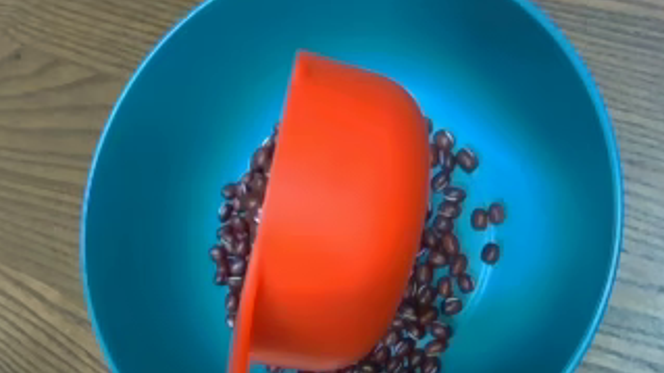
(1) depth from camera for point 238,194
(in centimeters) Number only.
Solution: 27.4
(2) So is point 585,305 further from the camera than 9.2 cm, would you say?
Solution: yep
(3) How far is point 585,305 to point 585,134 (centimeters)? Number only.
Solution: 4.6
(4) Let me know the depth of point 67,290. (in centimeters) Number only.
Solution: 34.3
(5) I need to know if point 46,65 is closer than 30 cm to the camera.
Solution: nope
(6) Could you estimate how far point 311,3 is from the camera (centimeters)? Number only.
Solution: 23.8
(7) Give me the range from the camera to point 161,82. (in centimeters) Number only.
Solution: 23.9
